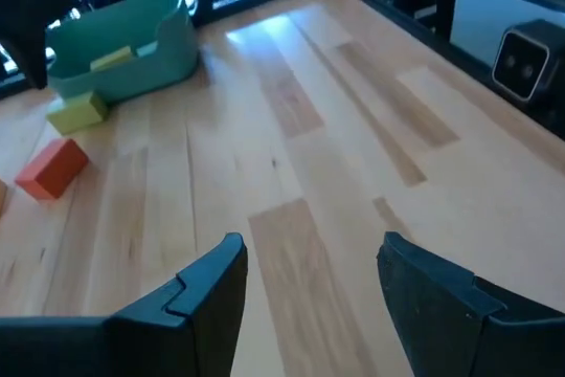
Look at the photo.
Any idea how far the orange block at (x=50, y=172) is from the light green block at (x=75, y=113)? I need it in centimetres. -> 11.3 cm
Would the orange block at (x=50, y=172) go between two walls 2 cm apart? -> no
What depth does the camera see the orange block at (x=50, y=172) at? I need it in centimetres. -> 33.7 cm
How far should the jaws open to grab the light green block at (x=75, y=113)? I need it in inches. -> 1.5 in
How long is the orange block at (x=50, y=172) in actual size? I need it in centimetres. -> 6.5 cm
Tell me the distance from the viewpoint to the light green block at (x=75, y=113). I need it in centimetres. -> 41.6 cm
